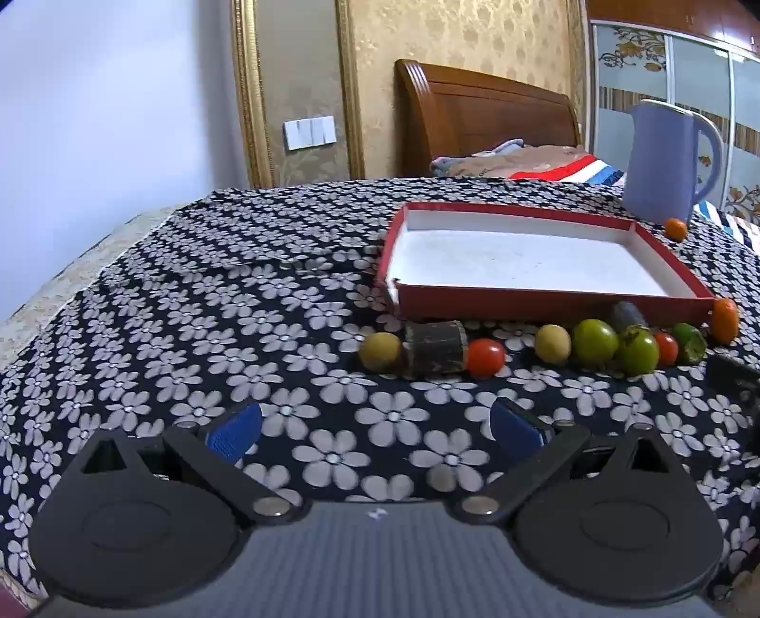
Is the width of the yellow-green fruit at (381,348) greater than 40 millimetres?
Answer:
no
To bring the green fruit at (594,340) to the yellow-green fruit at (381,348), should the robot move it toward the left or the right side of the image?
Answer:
left
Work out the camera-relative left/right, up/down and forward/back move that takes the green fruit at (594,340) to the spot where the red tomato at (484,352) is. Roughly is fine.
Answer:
left: 81 millimetres, down: 7 millimetres, forward: 10 millimetres
